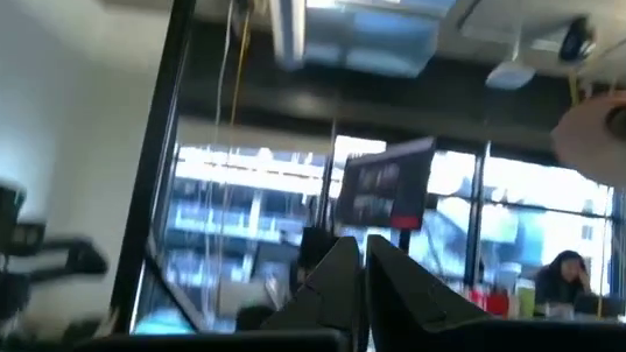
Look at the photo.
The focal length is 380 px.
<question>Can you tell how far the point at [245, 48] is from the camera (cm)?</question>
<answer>348.4</answer>
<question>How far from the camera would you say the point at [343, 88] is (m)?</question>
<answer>3.505</answer>
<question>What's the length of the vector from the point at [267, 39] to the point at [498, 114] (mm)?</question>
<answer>2275</answer>
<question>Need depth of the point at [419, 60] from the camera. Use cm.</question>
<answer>335.2</answer>
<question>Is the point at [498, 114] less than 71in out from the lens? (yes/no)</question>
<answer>No.</answer>
